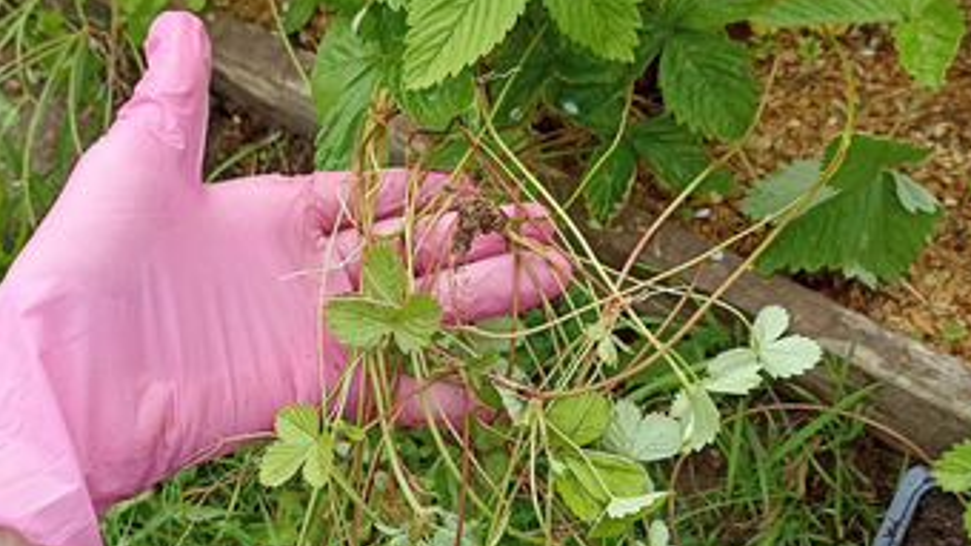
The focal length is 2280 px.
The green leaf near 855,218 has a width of 3.3 in.
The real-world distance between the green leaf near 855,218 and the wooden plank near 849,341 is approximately 3.3 in.
